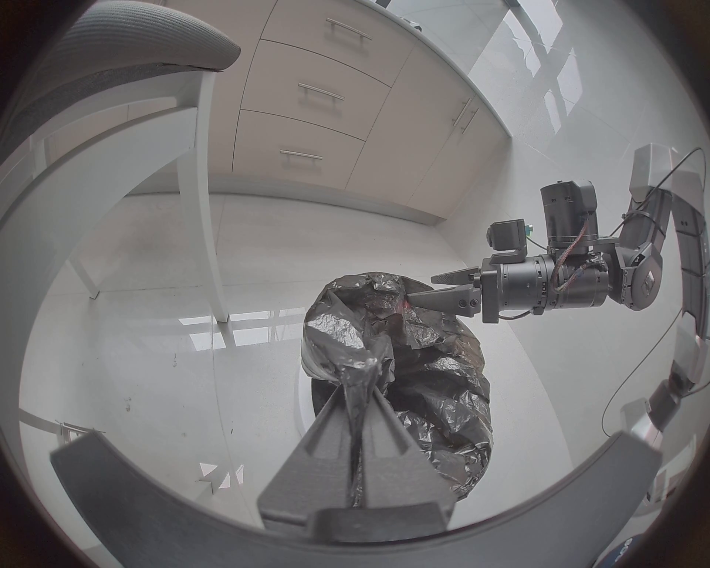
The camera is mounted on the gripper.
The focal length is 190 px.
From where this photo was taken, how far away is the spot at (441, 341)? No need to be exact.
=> 220 mm.
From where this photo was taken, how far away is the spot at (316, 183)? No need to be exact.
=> 708 mm.
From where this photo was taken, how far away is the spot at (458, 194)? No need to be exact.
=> 1015 mm.
